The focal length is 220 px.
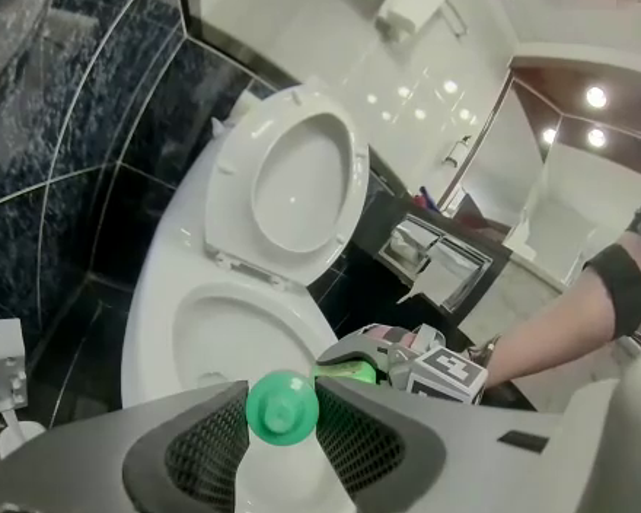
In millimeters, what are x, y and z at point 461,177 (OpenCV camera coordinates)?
(708, -392, 1019)

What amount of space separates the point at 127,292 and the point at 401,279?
928 millimetres

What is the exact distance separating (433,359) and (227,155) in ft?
1.39

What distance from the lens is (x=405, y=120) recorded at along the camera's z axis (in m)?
0.78

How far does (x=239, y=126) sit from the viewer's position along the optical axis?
0.35 meters

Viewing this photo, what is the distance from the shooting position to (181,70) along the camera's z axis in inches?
16.40

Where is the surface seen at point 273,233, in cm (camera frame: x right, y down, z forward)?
(-10.0, -4.9, 46.2)

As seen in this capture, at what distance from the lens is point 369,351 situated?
10.20 inches

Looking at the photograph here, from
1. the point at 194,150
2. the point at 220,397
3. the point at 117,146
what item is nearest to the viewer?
the point at 220,397

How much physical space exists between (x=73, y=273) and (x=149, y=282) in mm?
467

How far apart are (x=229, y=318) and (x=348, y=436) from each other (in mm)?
423

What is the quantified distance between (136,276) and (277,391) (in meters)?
0.80

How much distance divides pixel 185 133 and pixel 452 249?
0.80m

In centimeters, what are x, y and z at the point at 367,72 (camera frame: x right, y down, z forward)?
(18.4, -61.8, 63.6)

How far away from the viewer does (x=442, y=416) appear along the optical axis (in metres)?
0.06

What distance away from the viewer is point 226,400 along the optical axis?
7.5 centimetres

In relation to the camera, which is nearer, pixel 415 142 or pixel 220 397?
pixel 220 397

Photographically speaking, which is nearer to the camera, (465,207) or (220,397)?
(220,397)

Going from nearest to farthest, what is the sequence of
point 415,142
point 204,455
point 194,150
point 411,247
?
point 204,455, point 194,150, point 411,247, point 415,142

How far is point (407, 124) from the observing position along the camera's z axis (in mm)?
790

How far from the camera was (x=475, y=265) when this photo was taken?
20.52 inches

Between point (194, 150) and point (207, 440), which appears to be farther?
point (194, 150)

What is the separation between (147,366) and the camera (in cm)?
15.3
